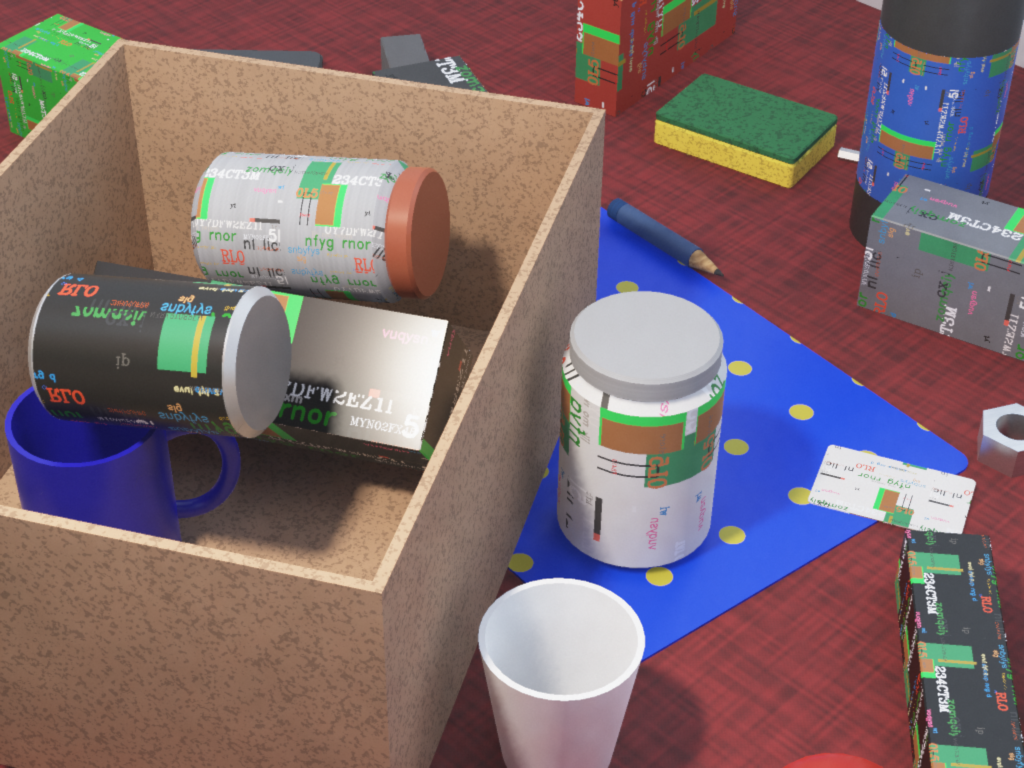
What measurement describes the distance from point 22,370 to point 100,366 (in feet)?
0.60

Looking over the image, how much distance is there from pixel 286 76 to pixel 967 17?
0.41 meters

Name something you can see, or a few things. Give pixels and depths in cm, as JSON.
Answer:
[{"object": "can", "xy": [161, 354], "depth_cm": 85.1}, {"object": "cup", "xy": [559, 659], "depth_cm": 88.0}]

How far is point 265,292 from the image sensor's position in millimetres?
874

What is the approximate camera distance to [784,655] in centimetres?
92.9

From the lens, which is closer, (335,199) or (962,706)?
(962,706)

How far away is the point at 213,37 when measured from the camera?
1448mm

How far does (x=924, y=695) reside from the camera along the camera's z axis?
85.6cm

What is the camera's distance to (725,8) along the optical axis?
143.2cm

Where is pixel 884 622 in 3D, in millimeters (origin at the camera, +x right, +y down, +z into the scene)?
(196, 125, 948)

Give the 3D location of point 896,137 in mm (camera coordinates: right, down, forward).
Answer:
(247, -159, 1159)

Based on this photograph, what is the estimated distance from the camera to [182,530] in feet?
3.25

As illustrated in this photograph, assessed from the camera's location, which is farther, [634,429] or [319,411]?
[319,411]

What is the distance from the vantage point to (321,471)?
1.03m

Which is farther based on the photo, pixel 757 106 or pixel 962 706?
pixel 757 106

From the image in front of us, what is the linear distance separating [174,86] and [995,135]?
0.52 meters

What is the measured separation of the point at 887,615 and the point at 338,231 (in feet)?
1.17

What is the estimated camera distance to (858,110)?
1368mm
